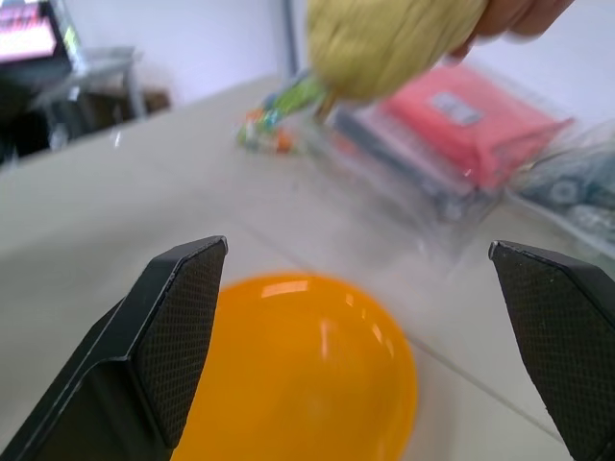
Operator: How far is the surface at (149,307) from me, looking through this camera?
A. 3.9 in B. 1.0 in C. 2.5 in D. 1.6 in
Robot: C. 2.5 in
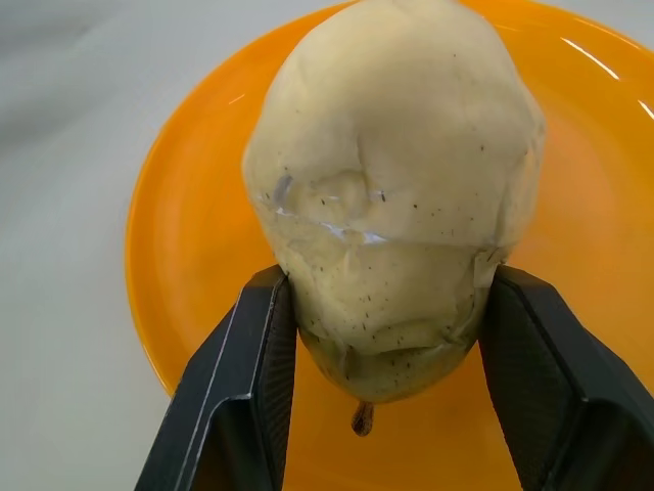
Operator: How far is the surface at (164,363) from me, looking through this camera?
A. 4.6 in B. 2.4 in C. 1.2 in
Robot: A. 4.6 in
